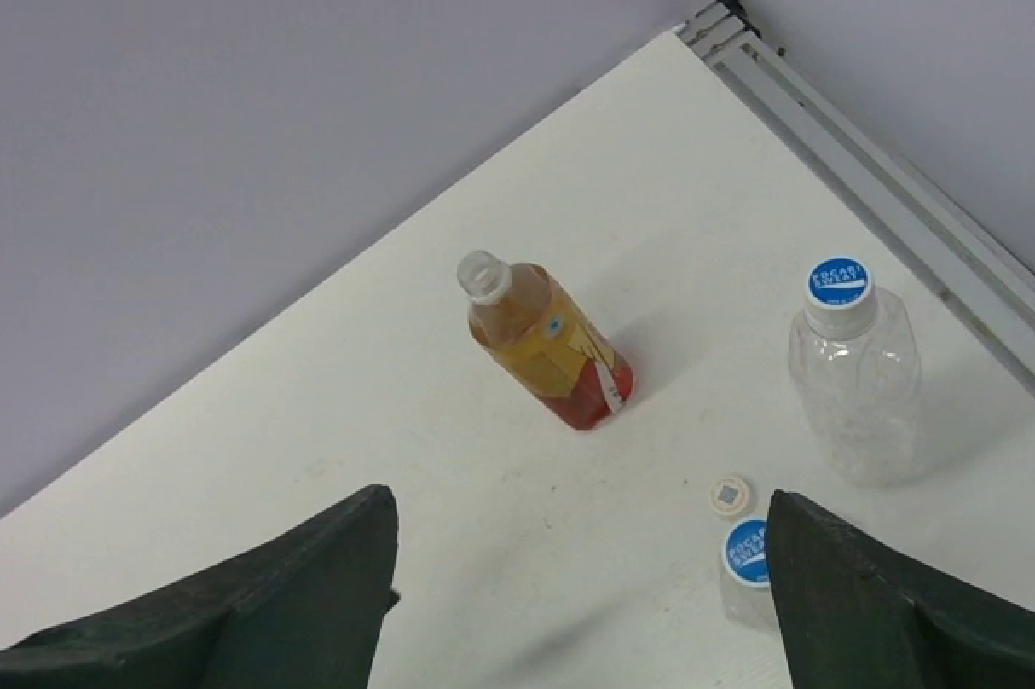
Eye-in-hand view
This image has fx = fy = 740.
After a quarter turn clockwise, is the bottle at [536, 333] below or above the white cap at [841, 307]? Above.
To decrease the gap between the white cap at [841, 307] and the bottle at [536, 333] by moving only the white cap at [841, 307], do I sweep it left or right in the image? Left.
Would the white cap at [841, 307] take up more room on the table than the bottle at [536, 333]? No.
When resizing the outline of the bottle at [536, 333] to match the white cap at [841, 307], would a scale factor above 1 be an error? Yes.
